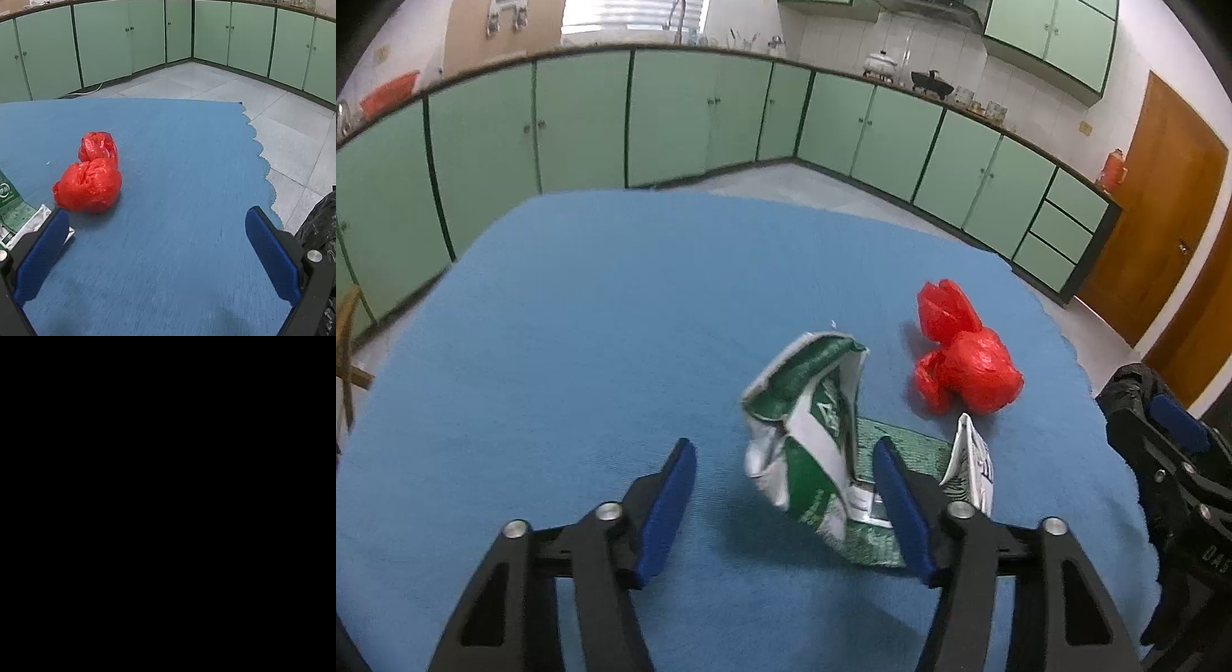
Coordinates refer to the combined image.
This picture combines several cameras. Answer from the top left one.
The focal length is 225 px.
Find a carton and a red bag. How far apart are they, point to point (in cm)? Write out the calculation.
Carton: pixel (0, 202), depth ≈ 17.9 cm
Red bag: pixel (89, 184), depth ≈ 17.8 cm
Offset in the image plane ≈ 10.5 cm
Depth offset = 17.9 - 17.8 = 0.1 cm
Distance = sqrt(offset in the image plane^2 + depth offset^2) = sqrt(10.5^2 + 0.1^2) = 10.5 cm
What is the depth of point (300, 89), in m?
1.63
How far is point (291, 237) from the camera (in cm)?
7.6
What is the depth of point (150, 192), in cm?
21.7
